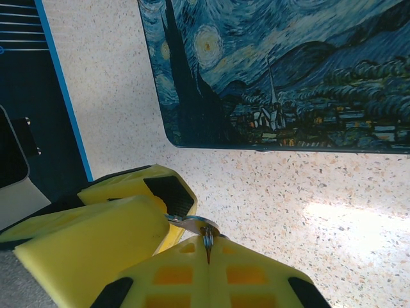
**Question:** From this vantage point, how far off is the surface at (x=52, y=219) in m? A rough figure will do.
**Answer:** 0.09 m

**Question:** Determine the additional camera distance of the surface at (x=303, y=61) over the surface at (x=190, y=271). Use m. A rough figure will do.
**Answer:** 0.04 m

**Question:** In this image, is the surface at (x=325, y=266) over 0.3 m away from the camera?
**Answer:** No

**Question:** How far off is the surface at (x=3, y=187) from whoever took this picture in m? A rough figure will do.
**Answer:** 0.13 m

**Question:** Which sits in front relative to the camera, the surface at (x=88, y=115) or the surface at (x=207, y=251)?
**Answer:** The surface at (x=207, y=251)

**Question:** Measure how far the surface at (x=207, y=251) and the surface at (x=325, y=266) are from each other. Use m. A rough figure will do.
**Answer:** 0.18 m

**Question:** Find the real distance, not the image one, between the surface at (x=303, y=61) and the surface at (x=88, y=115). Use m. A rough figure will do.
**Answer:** 0.49 m

